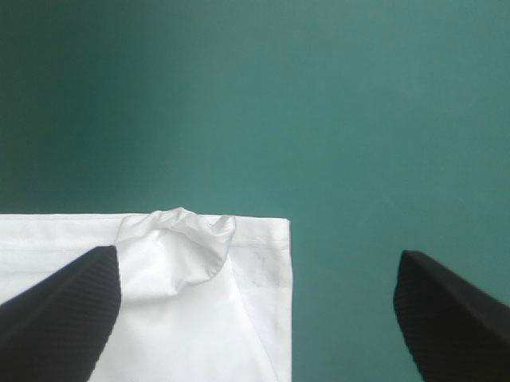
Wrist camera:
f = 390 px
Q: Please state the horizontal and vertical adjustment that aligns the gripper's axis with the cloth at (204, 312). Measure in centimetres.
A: 3.6 cm left and 11.3 cm down, then it's aligned.
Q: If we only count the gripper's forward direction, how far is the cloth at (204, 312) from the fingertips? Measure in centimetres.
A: The cloth at (204, 312) is 11.7 cm ahead.
